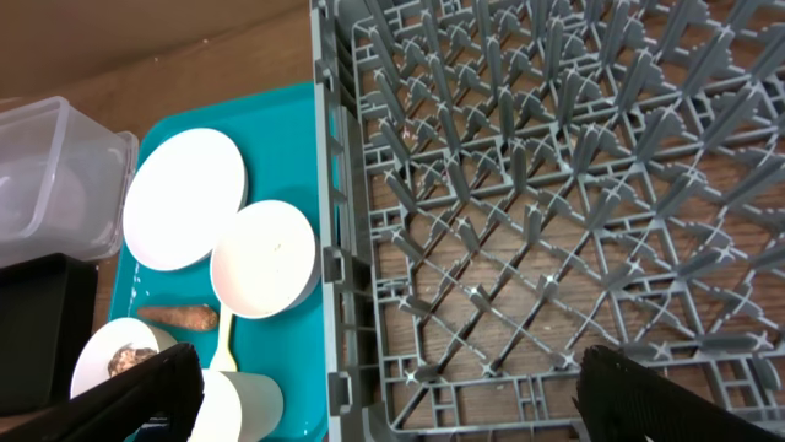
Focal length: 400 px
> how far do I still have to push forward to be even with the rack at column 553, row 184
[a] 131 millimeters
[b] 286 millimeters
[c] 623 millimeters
[b]
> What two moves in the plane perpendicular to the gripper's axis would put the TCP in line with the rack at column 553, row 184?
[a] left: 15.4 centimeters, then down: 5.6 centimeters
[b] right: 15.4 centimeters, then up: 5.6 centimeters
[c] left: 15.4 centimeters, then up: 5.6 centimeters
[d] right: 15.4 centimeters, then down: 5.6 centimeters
[d]
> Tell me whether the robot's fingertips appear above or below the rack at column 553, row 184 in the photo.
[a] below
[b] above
[a]
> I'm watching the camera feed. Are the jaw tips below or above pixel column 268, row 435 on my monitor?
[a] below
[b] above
[b]
